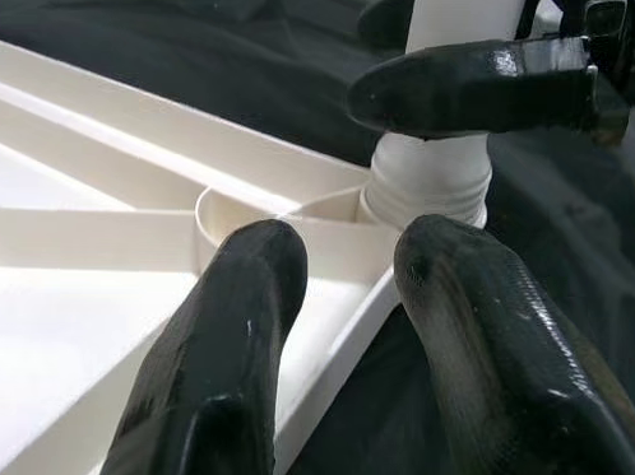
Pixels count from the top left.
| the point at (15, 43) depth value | 361 mm |
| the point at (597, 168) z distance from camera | 300 mm |
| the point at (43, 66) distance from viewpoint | 277 mm |
